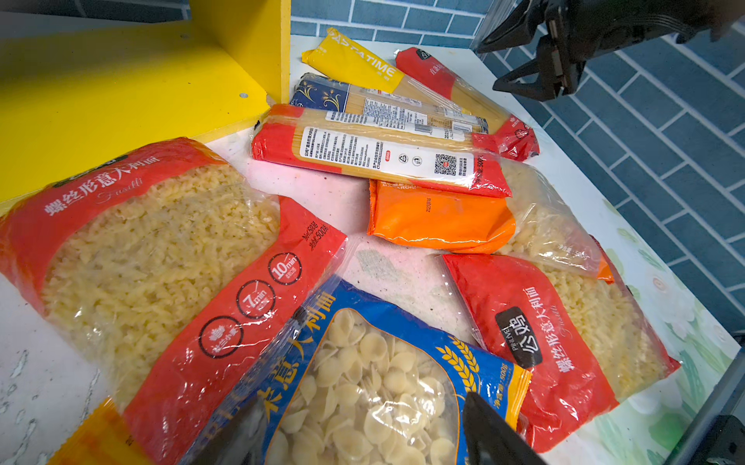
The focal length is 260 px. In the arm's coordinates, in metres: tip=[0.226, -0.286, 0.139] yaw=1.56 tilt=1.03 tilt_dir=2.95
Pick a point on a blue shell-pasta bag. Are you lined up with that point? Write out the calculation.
Blue shell-pasta bag: at (383, 362)
Where the gripper would land if it went straight down: (320, 413)
Offset right in the image ≈ 0.047 m
Offset up in the image ≈ 0.031 m
Image right, in the arm's axes = (cos(yaw), sin(yaw)) = (cos(1.56), sin(1.56)) = (0.011, 1.000)
Image up, in the arm's axes = (-sin(yaw), cos(yaw)) = (-1.000, 0.011)
Move = offset right × image right + offset up × image up = 0.047 × (0.011, 1.000) + 0.031 × (-1.000, 0.011) = (-0.030, 0.047) m
Goal = tip + move = (0.226, -0.286) + (-0.030, 0.047) = (0.196, -0.239) m
Length of the move = √((-0.030)² + 0.047²) = 0.056 m
Lined up (within 0.02 m)? 0.056 ≥ 0.02, so no
